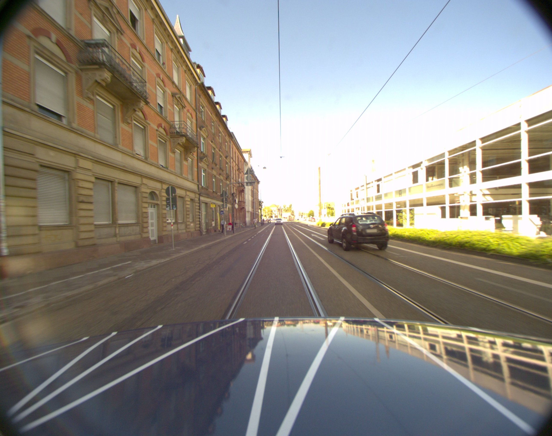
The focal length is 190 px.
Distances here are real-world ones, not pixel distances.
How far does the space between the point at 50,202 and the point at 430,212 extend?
23031 mm

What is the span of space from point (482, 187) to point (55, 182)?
67.9ft

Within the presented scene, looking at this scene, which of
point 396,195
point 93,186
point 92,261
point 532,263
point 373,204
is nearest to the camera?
point 532,263

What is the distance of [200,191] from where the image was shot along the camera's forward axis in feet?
61.7

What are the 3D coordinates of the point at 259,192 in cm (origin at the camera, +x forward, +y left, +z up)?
(7151, 668, 1025)

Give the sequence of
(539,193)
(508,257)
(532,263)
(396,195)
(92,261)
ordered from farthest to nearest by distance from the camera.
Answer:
(396,195), (539,193), (92,261), (508,257), (532,263)

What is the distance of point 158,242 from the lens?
12.4m

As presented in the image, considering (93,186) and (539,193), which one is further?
(539,193)

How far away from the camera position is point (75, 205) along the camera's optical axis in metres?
7.19

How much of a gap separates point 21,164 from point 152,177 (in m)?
5.91

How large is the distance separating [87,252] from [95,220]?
1.47 meters

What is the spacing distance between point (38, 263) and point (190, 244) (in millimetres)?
7310

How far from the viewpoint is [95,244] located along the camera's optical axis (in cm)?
799

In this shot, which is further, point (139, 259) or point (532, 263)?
point (139, 259)

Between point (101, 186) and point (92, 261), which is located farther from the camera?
point (101, 186)

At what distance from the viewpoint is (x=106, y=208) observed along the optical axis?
8789 millimetres

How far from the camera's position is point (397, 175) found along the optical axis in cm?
2025

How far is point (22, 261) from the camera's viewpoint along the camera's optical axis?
5701mm

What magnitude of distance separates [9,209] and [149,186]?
6.22 meters

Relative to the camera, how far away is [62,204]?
7.02 meters

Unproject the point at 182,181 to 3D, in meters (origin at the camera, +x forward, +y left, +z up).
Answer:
(15.34, 7.47, 3.02)

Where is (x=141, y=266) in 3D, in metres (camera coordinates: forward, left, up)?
(7.38, 5.15, -1.74)

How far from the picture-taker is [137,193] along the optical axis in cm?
1050
